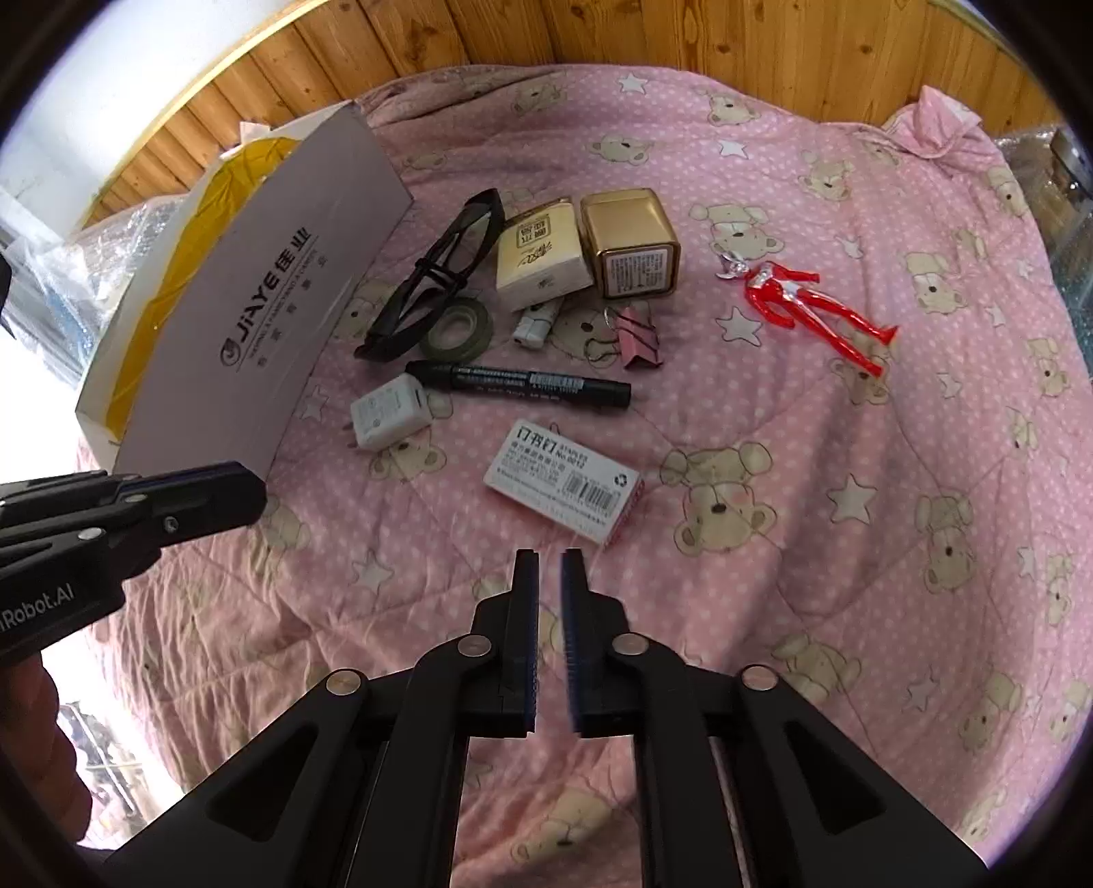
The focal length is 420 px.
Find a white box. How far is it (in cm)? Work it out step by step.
Location: (578, 488)
Edge pixels: (500, 449), (627, 512)
Apparent span = √((627 − 500)² + (512 − 449)²) = 142 px
Physical span ≈ 7.0 cm
Depth = focal length × physical span / apparent span = 420 × 7.0 / 142 = 20.7 cm
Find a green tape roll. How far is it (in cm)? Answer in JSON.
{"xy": [445, 343], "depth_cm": 25.6}
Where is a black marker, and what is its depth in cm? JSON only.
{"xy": [449, 377], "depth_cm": 23.9}
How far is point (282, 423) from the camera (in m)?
0.265
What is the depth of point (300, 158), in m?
0.193
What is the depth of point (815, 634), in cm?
16.2
